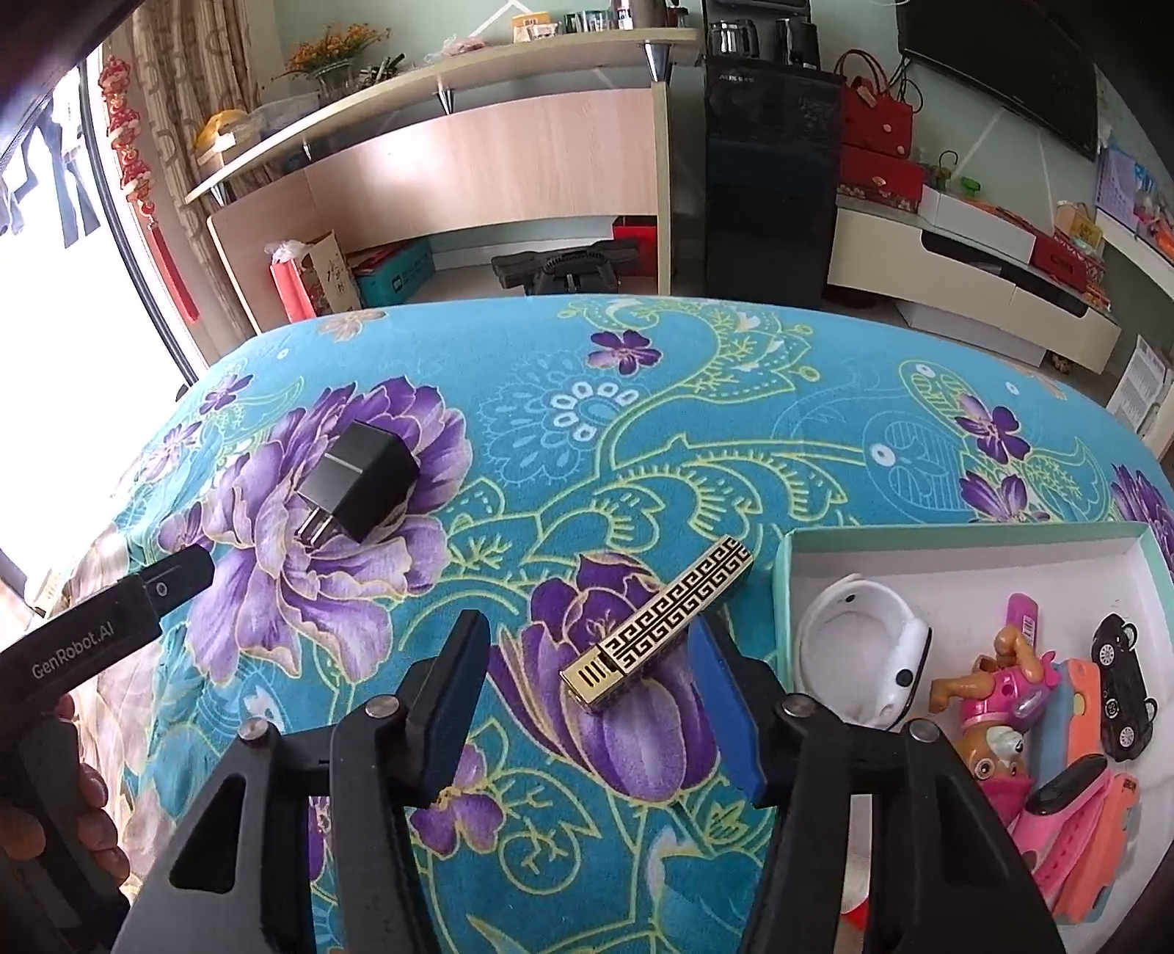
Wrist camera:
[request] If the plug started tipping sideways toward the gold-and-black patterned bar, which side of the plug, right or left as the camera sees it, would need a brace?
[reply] Right
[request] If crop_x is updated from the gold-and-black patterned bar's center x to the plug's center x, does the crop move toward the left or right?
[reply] Left
